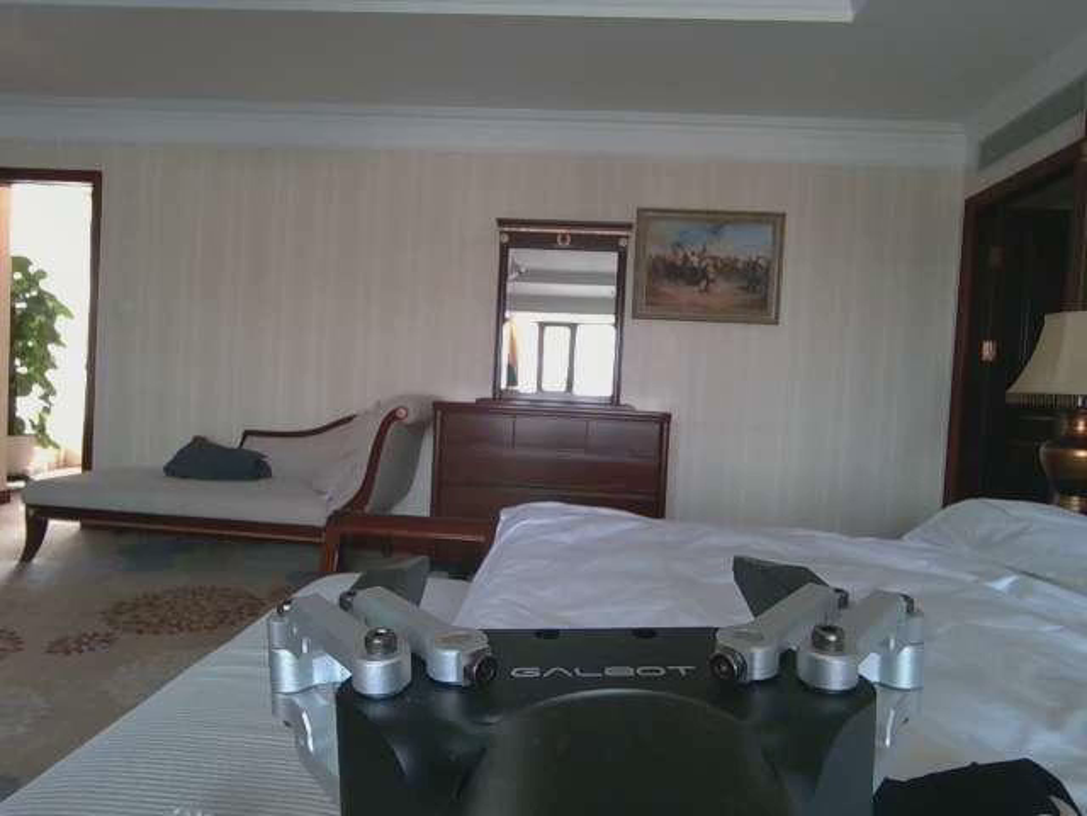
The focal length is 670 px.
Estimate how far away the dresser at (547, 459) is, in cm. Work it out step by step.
Physical size ≈ 114.2 cm
Edges: (433, 459), (666, 459)
Size in the image = 666 − 433 = 233 px
Depth = focal length × physical size ÷ size in the image = 670 × 114.2 ÷ 233 = 328.4 cm
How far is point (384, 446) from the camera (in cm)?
307.1
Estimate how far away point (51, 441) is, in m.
4.626
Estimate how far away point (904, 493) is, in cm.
367.1
